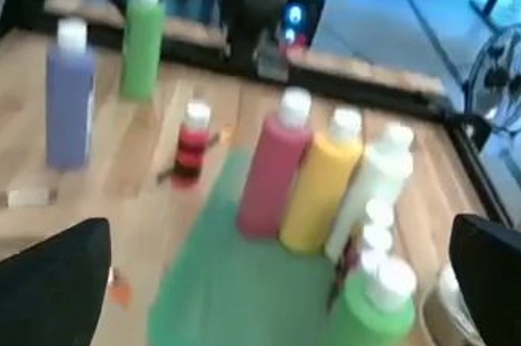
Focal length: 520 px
- To get my fingers lined up with the yellow bottle @ (334,153), which way and how far do I move sideways, in centimeters? A rough figure will do.
= right 7
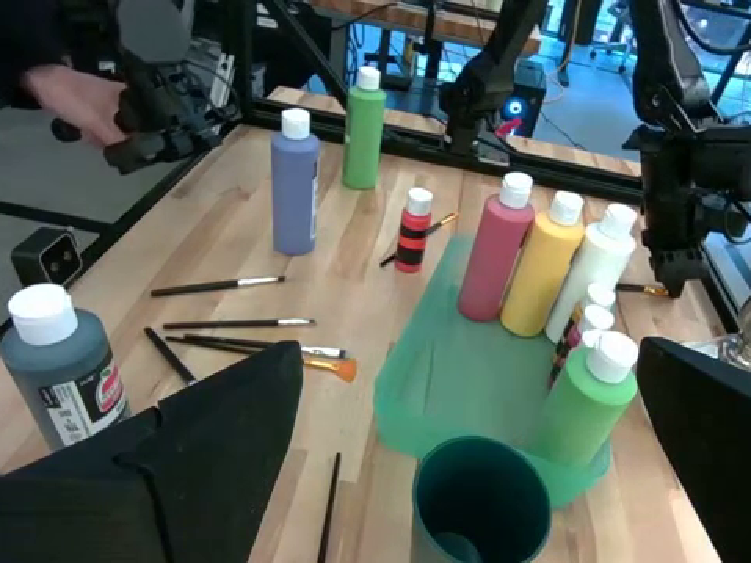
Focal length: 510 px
- To get my fingers lined up with the yellow bottle @ (554,237), which way and how far do I move sideways, in centimeters? A rough figure will do.
= right 10
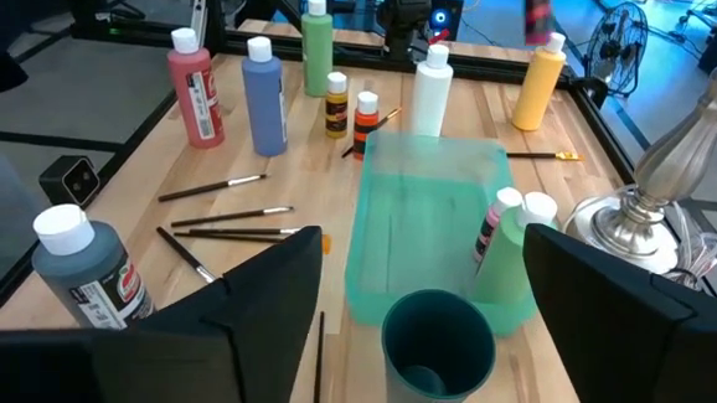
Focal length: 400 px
- To get my fingers lined up with the purple bottle @ (261,63), which way and how far do I move sideways, in centimeters? A rough figure will do.
= left 18
